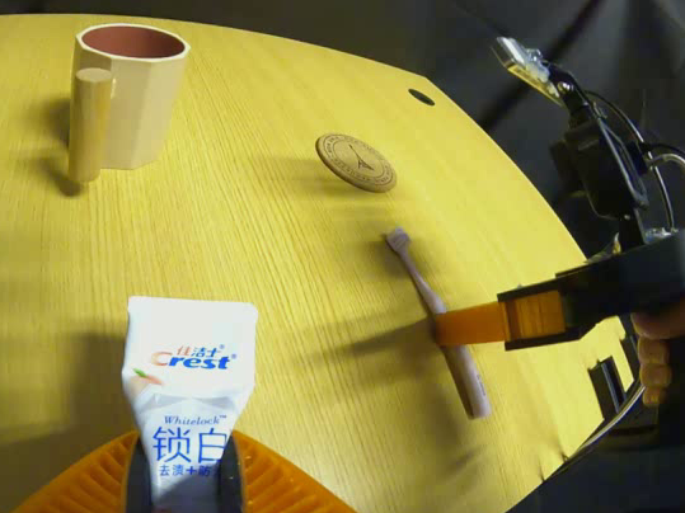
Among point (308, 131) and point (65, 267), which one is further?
point (308, 131)

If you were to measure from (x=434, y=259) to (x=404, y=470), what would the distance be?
0.702ft

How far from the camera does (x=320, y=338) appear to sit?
26.3 centimetres

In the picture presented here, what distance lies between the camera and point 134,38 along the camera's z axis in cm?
22.9

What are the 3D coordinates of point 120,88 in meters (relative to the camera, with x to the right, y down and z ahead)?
(-0.127, -0.122, 0.205)

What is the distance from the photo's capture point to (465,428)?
287 millimetres

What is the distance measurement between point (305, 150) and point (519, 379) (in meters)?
0.329

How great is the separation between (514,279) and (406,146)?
0.742 feet

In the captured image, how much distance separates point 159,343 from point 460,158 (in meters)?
0.558

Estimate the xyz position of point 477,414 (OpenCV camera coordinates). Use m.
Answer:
(0.119, 0.136, 0.296)

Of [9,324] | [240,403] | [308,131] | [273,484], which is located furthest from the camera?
[308,131]

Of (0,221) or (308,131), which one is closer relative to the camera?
(0,221)

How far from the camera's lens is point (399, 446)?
0.809ft

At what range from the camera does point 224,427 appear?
0.399 ft

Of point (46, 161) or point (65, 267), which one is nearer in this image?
point (65, 267)

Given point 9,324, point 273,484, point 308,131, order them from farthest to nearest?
point 308,131 → point 9,324 → point 273,484

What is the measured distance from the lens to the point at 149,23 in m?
0.443

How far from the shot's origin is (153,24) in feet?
1.455

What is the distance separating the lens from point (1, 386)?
0.137 meters

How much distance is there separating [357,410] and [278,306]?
93mm

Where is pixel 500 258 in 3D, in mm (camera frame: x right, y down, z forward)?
(190, 1, 460)

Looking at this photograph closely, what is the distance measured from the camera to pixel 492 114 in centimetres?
94.3

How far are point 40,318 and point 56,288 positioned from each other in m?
0.023
